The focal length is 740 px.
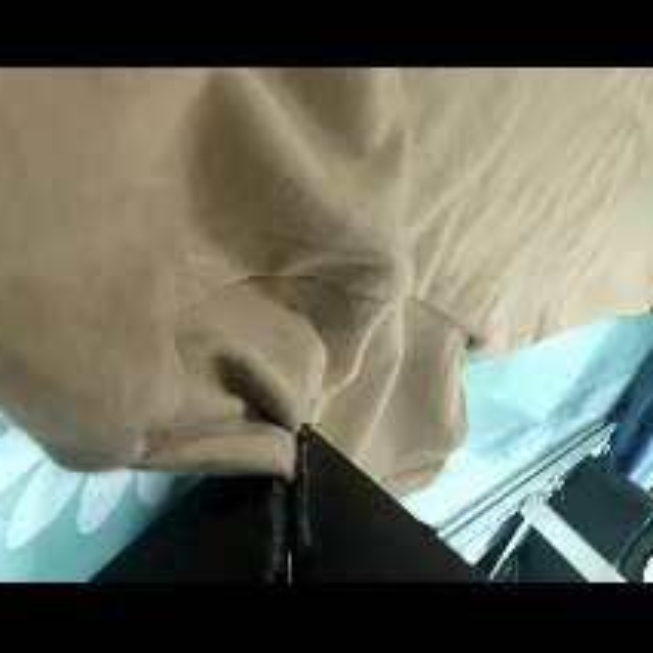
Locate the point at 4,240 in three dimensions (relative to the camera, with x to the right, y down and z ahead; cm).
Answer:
(-5.0, -1.3, 11.3)

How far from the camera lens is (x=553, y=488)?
0.615 metres

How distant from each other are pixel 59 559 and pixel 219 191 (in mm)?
102

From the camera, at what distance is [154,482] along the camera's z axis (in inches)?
7.66

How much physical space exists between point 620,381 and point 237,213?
585 millimetres

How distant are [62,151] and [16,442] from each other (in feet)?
0.215

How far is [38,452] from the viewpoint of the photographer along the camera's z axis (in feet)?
0.511

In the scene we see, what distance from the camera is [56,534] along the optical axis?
0.176 m

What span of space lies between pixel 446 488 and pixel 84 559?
26.8 centimetres

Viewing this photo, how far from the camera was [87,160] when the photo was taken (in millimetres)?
120

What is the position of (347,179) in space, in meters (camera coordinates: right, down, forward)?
(0.005, -0.035, 0.175)

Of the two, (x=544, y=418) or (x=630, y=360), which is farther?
(x=630, y=360)

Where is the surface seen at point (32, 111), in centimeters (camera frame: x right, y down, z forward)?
(-4.5, -3.3, 11.0)

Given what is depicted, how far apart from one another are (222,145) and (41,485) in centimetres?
8.5

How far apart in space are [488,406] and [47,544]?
0.270 metres

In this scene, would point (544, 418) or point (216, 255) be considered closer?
point (216, 255)

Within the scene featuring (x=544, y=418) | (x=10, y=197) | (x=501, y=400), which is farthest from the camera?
(x=544, y=418)

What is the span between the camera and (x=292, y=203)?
16.2 centimetres

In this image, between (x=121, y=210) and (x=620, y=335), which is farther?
(x=620, y=335)

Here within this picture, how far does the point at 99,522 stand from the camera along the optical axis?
18.6cm

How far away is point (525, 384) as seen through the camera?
431 mm

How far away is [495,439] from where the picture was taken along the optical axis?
446 mm

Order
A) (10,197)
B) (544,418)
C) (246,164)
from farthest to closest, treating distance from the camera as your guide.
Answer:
(544,418) → (246,164) → (10,197)
